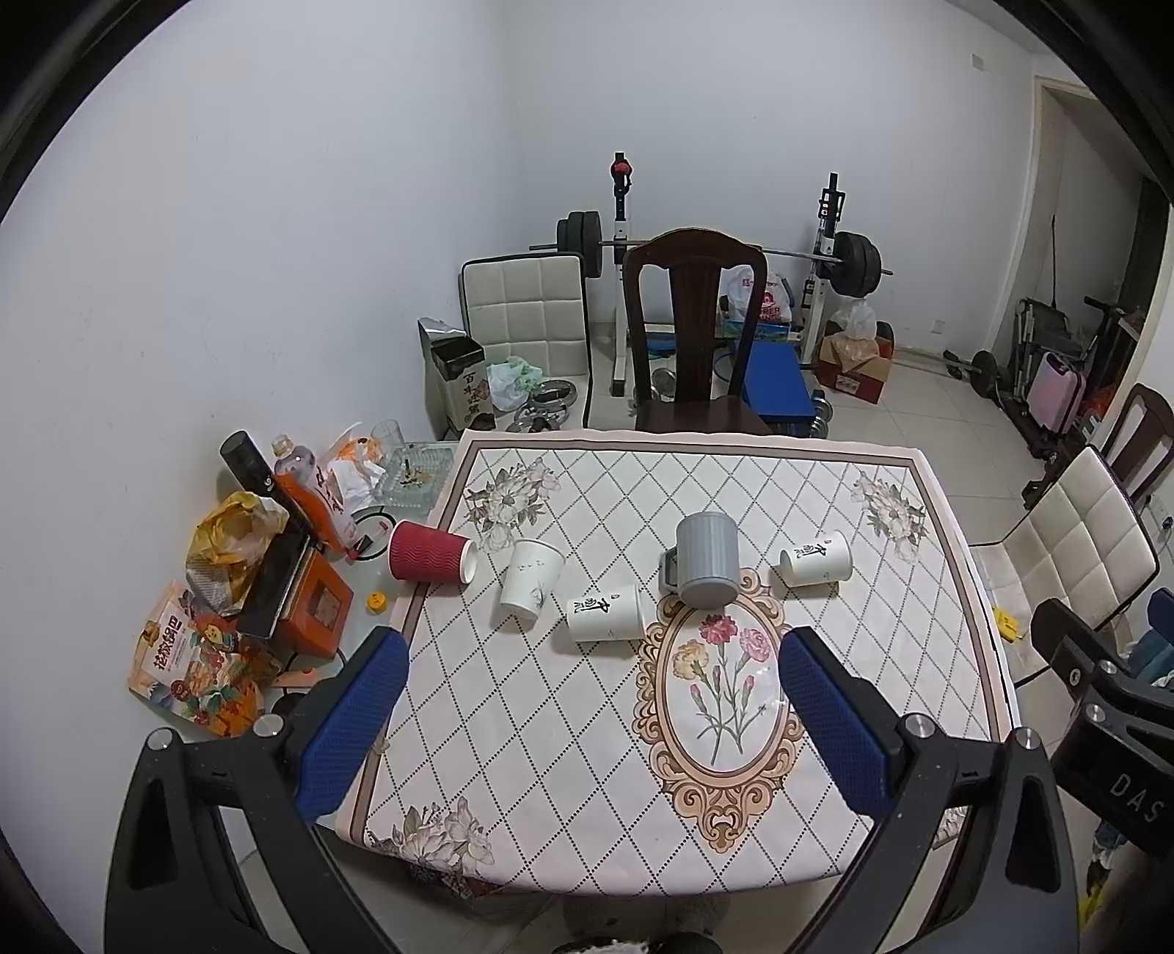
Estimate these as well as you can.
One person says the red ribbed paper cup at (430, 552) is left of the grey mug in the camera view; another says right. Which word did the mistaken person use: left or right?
Right
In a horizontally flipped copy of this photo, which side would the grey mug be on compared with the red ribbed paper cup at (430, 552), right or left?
Left
